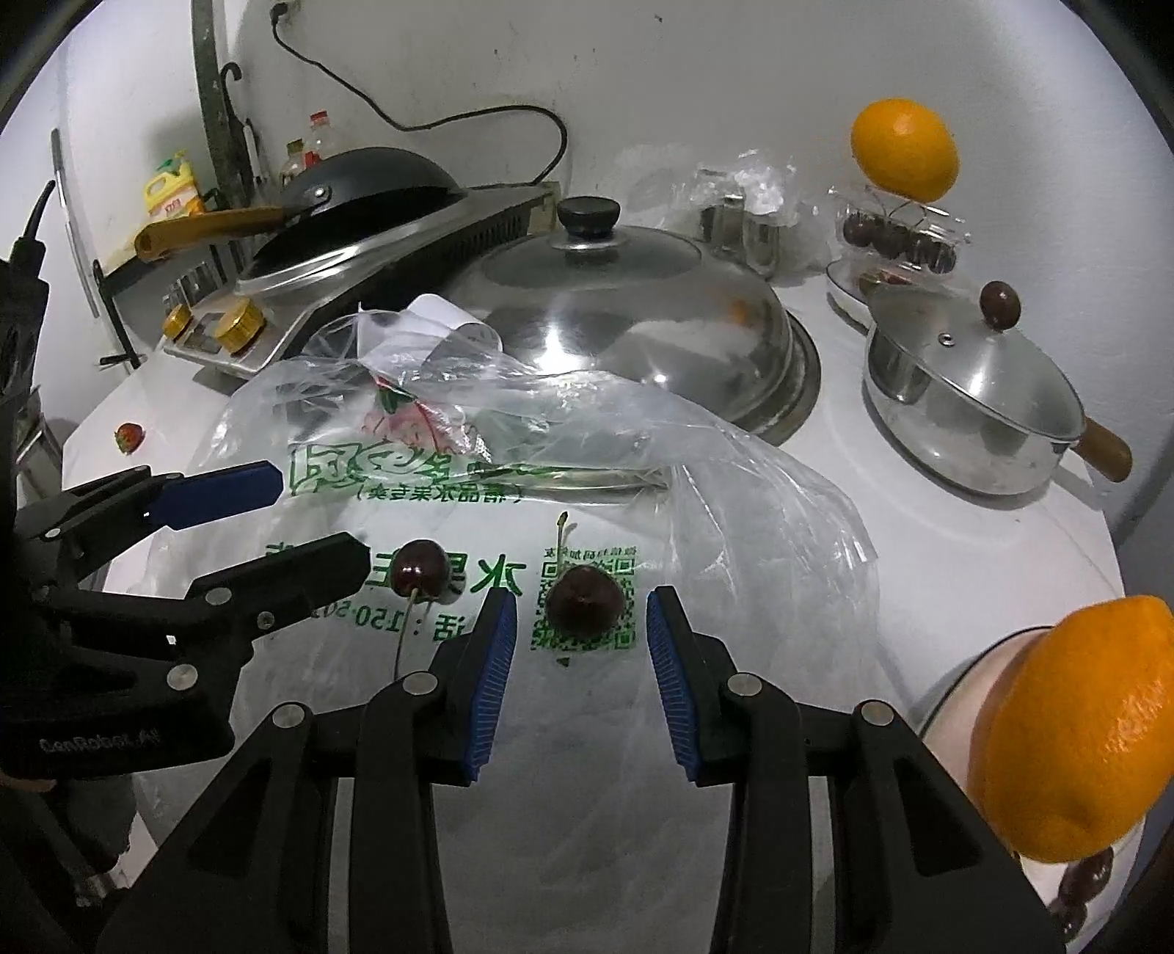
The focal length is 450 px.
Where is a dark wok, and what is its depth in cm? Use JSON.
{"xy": [366, 183], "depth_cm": 37.8}
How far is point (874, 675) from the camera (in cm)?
13.8
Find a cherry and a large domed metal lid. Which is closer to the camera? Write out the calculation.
Cherry: at (585, 599), depth ≈ 15.4 cm
Large domed metal lid: at (624, 315), depth ≈ 23.4 cm
Depths: 15.4 < 23.4
Answer: cherry
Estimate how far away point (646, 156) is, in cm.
43.2
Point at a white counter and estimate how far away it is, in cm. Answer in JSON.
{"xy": [954, 557], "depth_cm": 16.7}
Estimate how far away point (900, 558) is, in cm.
17.3
